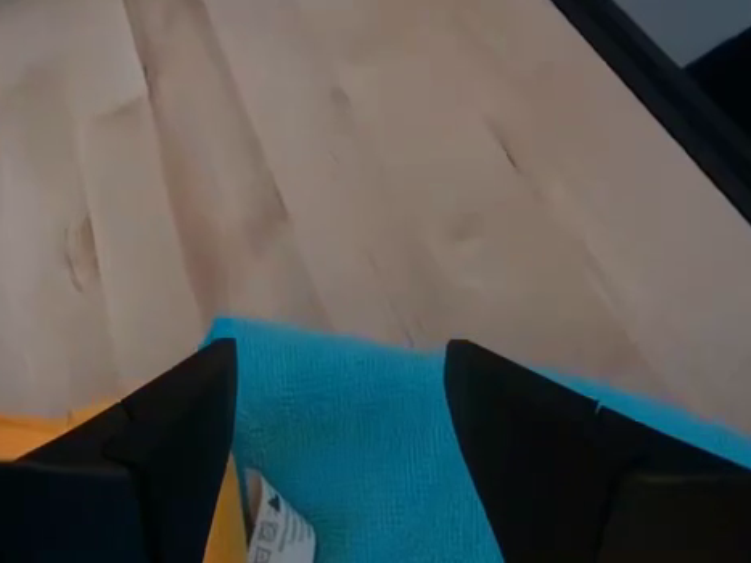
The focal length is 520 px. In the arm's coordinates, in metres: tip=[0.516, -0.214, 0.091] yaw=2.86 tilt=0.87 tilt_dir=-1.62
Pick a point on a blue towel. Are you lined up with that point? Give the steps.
Blue towel: pixel (348, 451)
Going straight down, the gripper lands at: (388, 427)
Gap right in the picture: about -0.014 m
Gap up in the picture: about -0.006 m
Picture right, in the arm's axes = (cos(yaw), sin(yaw)) = (cos(2.86), sin(2.86)) = (-0.961, 0.278)
Picture up, in the arm's axes = (-sin(yaw), cos(yaw)) = (-0.278, -0.961)
Move = gap right * picture right + gap up * picture up = -0.014 * (-0.961, 0.278) + (-0.006) * (-0.278, -0.961) = (0.015, 0.002) m
New position = tip + move = (0.516, -0.214) + (0.015, 0.002) = (0.531, -0.212) m
Length of the move = sqrt(0.015^2 + 0.002^2) = 0.015 m
Lined up (within 0.02 m)? 0.015 < 0.02, so yes
